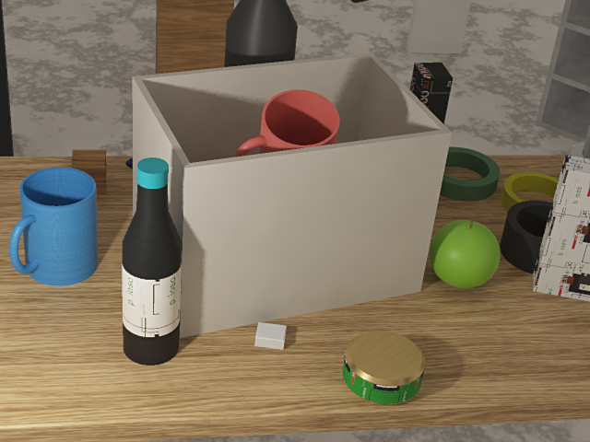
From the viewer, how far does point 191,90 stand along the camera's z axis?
1.206 m

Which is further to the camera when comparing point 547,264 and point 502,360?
point 547,264

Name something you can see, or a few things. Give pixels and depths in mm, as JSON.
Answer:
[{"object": "block", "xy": [92, 166], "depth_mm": 1344}, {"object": "can", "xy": [383, 367], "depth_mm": 1088}]

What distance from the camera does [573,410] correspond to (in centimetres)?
113.0

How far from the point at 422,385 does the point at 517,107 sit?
2.207 m

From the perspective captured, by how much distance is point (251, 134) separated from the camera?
127.3cm

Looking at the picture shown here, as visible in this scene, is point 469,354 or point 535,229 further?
point 535,229

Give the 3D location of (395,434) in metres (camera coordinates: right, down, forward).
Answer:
(0.193, 0.411, 2.021)

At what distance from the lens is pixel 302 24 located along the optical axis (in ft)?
11.702

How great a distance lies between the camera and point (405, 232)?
119.2cm

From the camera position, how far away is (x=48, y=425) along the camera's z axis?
40.57 inches

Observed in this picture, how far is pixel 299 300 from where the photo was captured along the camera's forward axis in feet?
3.900

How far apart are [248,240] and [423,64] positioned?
39.1 cm

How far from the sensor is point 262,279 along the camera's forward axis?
114.9cm

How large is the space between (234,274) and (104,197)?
0.310m

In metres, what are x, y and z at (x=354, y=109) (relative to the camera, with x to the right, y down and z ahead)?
(0.074, -0.140, 1.311)

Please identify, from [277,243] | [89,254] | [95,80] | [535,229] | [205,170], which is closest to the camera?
[205,170]

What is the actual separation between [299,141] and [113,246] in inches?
10.66
